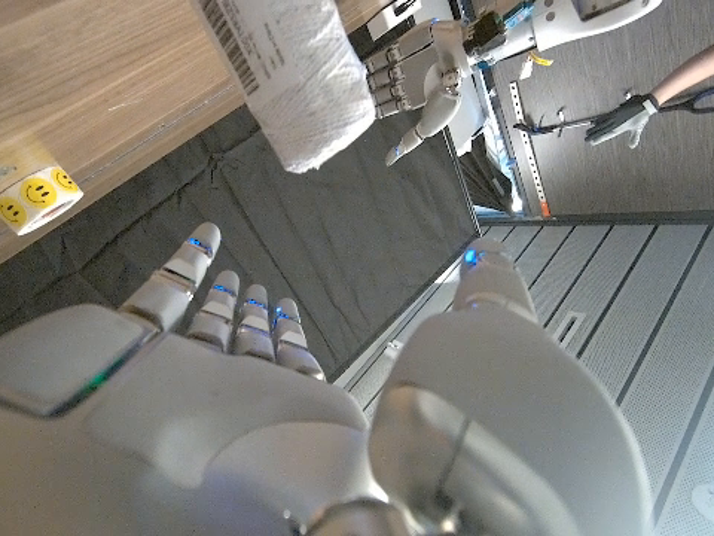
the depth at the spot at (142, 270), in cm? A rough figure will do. Roughly 76 cm
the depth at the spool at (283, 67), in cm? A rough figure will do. Roughly 13 cm
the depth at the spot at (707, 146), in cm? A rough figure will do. Roughly 168 cm
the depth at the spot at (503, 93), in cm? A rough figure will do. Roughly 218 cm
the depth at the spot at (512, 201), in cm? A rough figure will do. Roughly 262 cm
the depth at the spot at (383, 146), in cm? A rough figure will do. Roughly 111 cm
